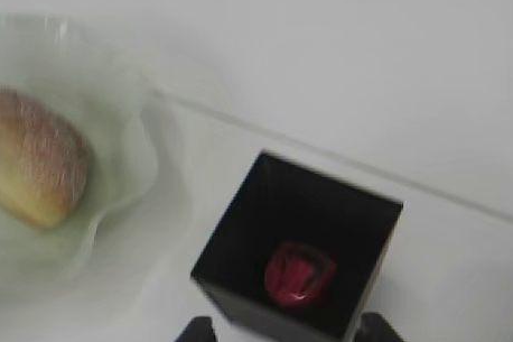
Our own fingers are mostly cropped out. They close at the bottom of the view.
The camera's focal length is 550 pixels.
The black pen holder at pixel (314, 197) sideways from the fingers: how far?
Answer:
I'd say 0.019 metres right.
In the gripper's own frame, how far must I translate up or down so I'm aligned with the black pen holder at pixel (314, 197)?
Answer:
Shift 0.032 metres down.
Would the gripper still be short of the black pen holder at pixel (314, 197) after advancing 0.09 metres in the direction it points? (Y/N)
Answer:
Y.
